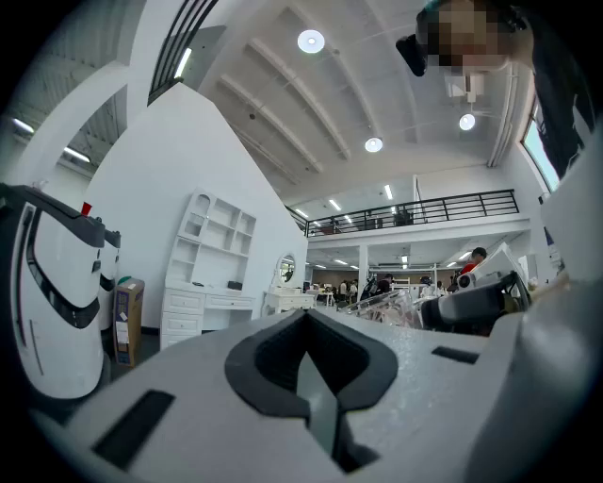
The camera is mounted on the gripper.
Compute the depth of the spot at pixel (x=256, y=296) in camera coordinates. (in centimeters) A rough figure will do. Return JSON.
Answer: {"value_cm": 232}
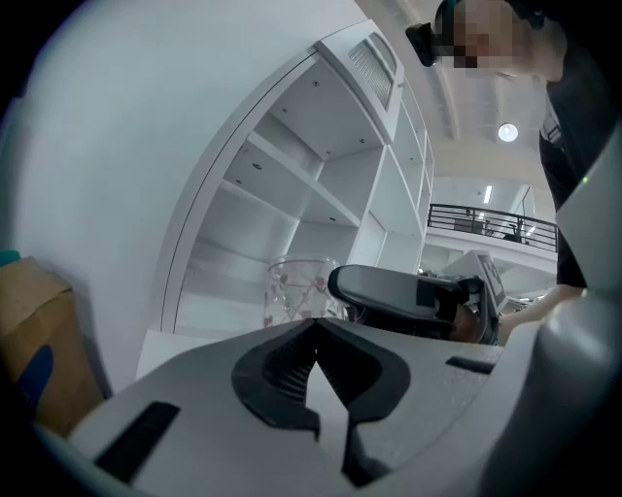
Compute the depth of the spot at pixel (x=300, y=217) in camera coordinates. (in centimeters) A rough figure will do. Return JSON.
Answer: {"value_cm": 43}
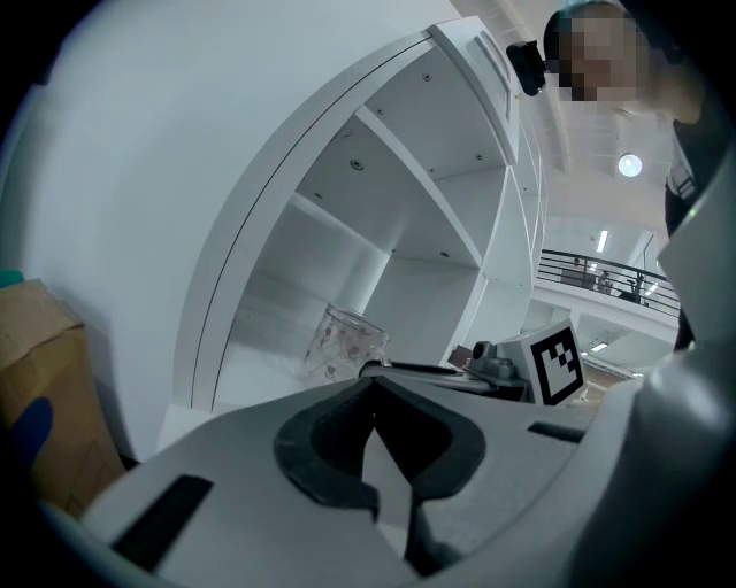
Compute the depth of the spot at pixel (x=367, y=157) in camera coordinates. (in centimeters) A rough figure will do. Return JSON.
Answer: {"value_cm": 14}
